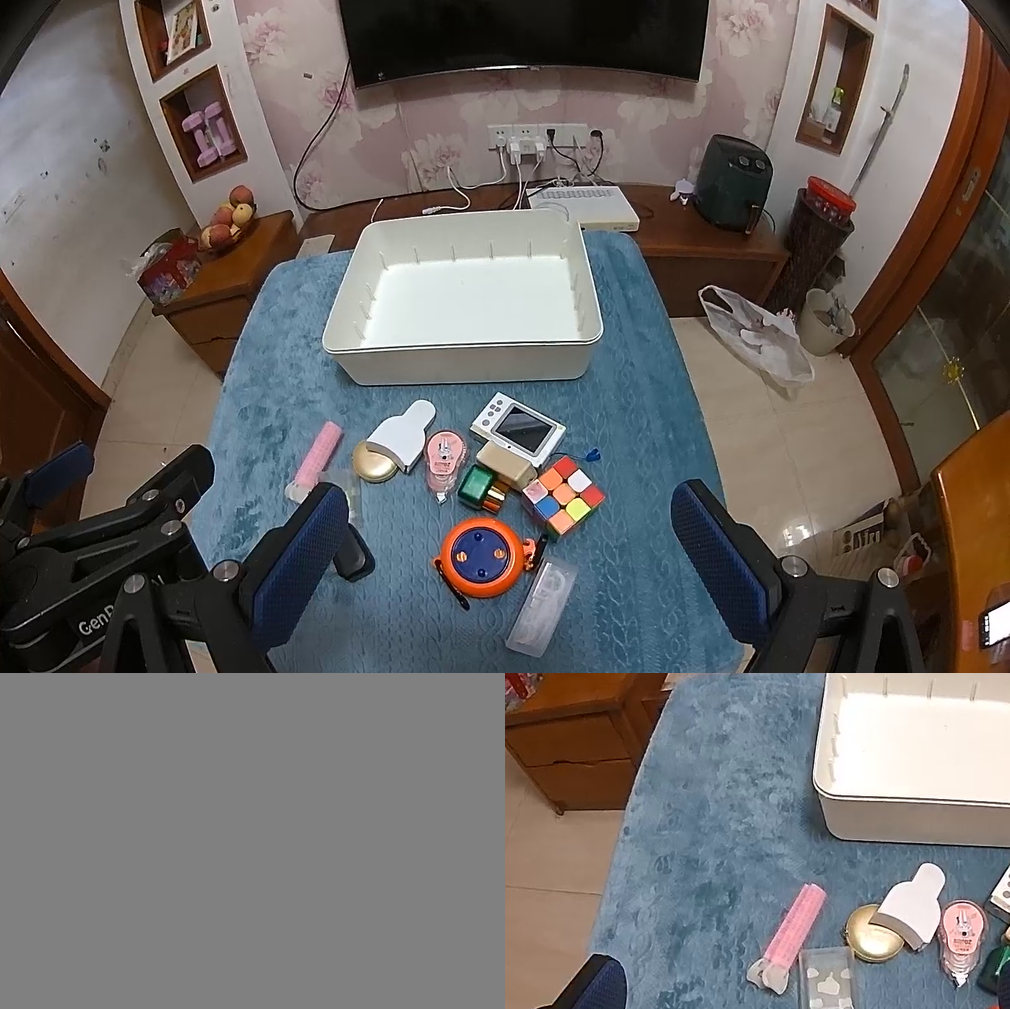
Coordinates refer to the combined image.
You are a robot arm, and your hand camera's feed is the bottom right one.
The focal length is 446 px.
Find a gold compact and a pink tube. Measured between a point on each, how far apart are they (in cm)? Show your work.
Gold compact: pixel (872, 937), depth ≈ 37.5 cm
Pink tube: pixel (796, 928), depth ≈ 37.9 cm
Offset in the image plane ≈ 6.6 cm
Depth offset = 37.9 - 37.5 = 0.4 cm
Straight-line distance = √(offset in the image plane² + depth offset²) = √(6.6² + 0.4²) = 6.6 cm
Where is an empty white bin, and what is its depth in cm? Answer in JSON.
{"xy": [965, 812], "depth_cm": 37.6}
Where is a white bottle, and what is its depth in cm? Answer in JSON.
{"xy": [910, 902], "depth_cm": 37.7}
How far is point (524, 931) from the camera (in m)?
1.150
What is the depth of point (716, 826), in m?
0.475
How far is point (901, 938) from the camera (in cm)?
37.6
